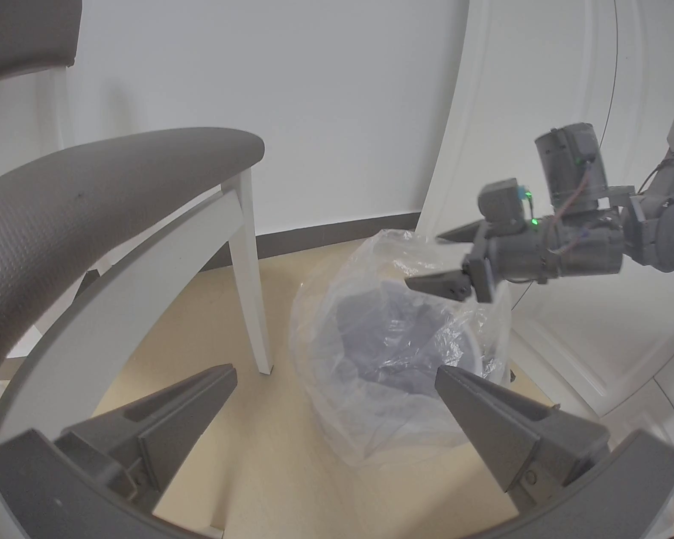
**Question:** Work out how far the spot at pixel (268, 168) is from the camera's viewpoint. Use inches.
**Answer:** around 22.6 inches

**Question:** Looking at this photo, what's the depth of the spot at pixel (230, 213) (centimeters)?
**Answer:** around 19.6 centimeters

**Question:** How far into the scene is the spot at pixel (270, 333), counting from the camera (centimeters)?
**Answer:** around 51.6 centimeters

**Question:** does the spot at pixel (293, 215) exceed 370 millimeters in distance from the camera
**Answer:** yes

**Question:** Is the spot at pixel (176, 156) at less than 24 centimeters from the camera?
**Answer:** yes

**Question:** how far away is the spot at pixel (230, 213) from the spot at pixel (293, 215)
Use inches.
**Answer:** around 20.9 inches

